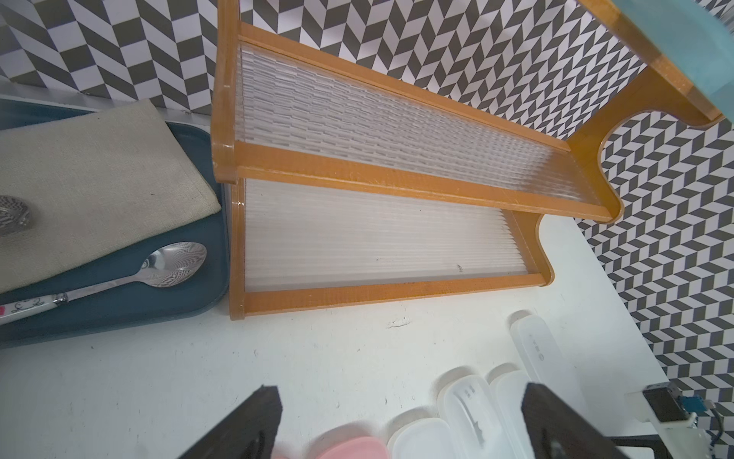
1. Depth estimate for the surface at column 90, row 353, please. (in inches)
The camera is 7.9 in from the surface at column 90, row 353.
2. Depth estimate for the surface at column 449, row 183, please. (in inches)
The camera is 9.2 in from the surface at column 449, row 183.
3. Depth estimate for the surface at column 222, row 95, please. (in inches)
The camera is 5.8 in from the surface at column 222, row 95.
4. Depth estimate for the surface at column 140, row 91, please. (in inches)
The camera is 12.2 in from the surface at column 140, row 91.
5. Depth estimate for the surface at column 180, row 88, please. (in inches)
The camera is 12.5 in from the surface at column 180, row 88.
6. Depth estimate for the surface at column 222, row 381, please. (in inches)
The camera is 9.0 in from the surface at column 222, row 381.
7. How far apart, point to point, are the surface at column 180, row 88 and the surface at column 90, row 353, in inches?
Around 11.3 in, point to point.
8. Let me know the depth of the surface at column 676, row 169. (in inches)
The camera is 22.2 in from the surface at column 676, row 169.
